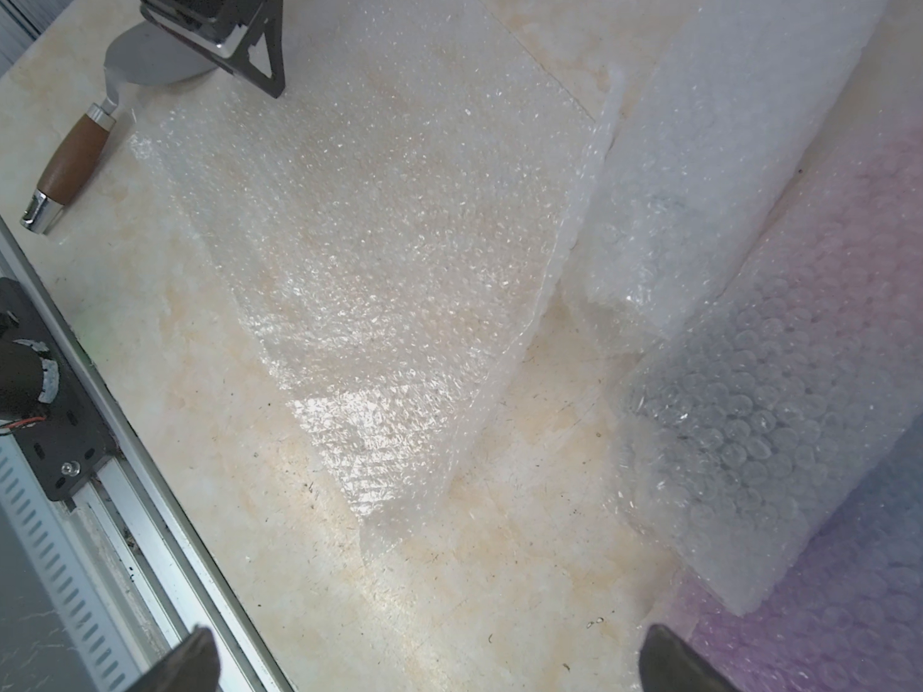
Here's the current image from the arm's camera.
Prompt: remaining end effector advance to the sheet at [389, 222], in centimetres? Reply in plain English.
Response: The forward distance from the fingertips along the approach axis to the sheet at [389, 222] is 29.0 centimetres.

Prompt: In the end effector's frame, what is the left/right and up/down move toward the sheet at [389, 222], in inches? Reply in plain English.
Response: Aligning the claw with the sheet at [389, 222] in gripper coordinates takes 1.4 inches to the left and 1.8 inches up.

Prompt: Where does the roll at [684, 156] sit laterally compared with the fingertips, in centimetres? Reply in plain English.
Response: The lateral shift required before the jaws line up with the roll at [684, 156] is 13.4 centimetres to the right.

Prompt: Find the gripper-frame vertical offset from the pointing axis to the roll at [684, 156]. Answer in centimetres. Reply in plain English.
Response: The gripper's vertical error to the roll at [684, 156], expressed in its own frame, is 8.9 centimetres up.

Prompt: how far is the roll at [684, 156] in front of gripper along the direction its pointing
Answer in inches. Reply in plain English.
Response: The along-axis distance from the fingertips to the roll at [684, 156] works out to 7.6 inches.

